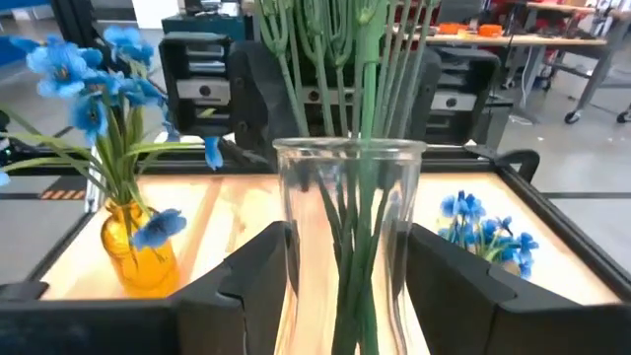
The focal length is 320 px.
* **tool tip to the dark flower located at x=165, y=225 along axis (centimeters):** 7.9
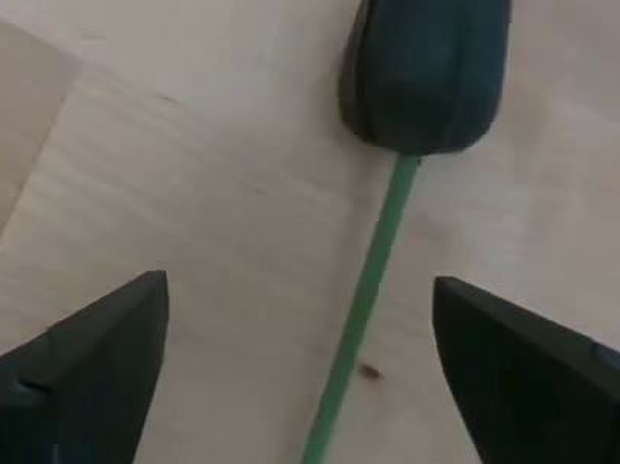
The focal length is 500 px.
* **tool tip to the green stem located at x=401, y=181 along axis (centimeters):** 1.9
